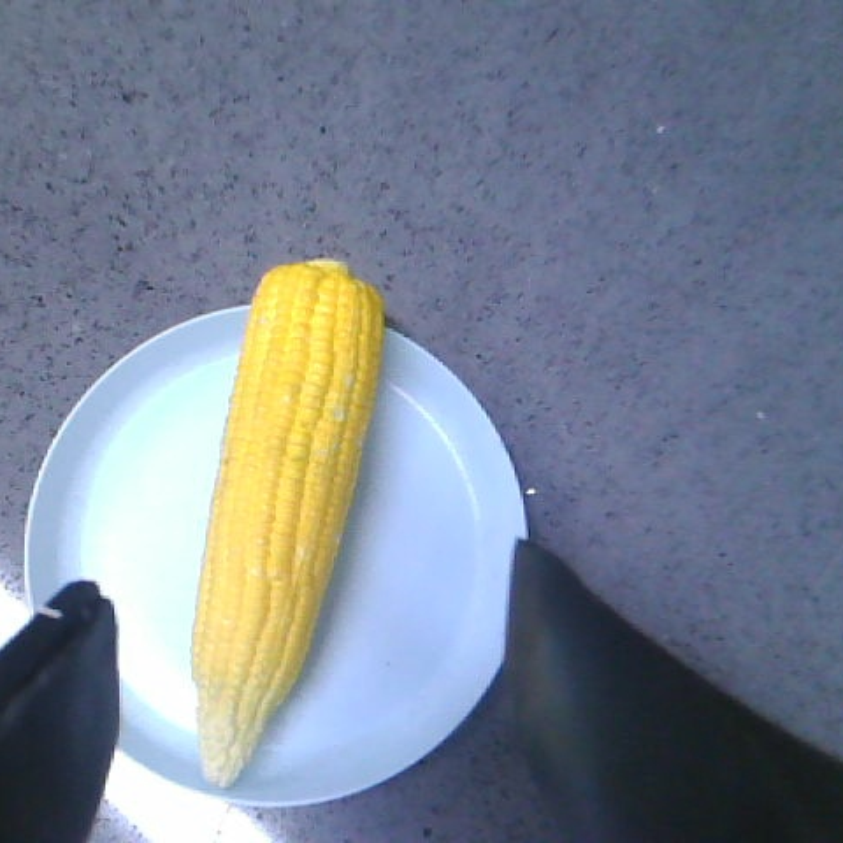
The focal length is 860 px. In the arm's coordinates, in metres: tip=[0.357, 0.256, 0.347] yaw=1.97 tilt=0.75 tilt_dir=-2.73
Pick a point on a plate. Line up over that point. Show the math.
Plate: pixel (408, 640)
Where the gripper would land: (327, 713)
Offset right in the picture ≈ 0.030 m
Offset up in the picture ≈ 0.025 m
Picture right, in the arm's axes = (cos(yaw), sin(yaw)) = (cos(1.97), sin(1.97)) = (-0.389, 0.921)
Picture up, in the arm's axes = (-sin(yaw), cos(yaw)) = (-0.921, -0.389)
Move = offset right · picture right + offset up · picture up = 0.030 · (-0.389, 0.921) + 0.025 · (-0.921, -0.389) = (-0.035, 0.018) m
Target = tip + move = (0.357, 0.256) + (-0.035, 0.018) = (0.322, 0.274) m
Length of the move = √((-0.035)² + 0.018²) = 0.039 m
Already lined up (within 0.02 m)? 0.039 ≥ 0.02, so no
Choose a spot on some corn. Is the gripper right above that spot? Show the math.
Corn: pixel (302, 396)
Where the gripper would land: (327, 713)
Offset right in the picture ≈ -0.005 m
Offset up in the picture ≈ 0.099 m
Picture right, in the arm's axes = (cos(yaw), sin(yaw)) = (cos(1.97), sin(1.97)) = (-0.389, 0.921)
Picture up, in the arm's axes = (-sin(yaw), cos(yaw)) = (-0.921, -0.389)
Move = offset right · picture right + offset up · picture up = -0.005 · (-0.389, 0.921) + 0.099 · (-0.921, -0.389) = (-0.089, -0.043) m
Target = tip + move = (0.357, 0.256) + (-0.089, -0.043) = (0.268, 0.213) m
Length of the move = √((-0.089)² + (-0.043)²) = 0.099 m
Lined up (within 0.02 m)? 0.099 ≥ 0.02, so no
